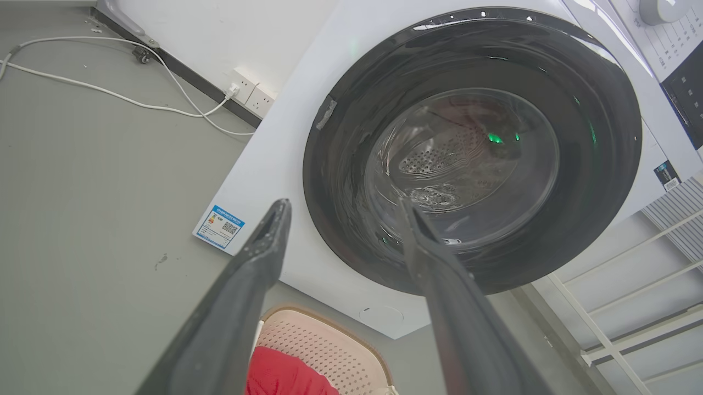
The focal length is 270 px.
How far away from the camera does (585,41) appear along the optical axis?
29.8cm

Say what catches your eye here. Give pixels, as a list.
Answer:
- basket [329,351]
- white rack [642,338]

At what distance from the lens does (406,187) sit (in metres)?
0.499

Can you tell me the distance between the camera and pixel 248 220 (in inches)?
19.00
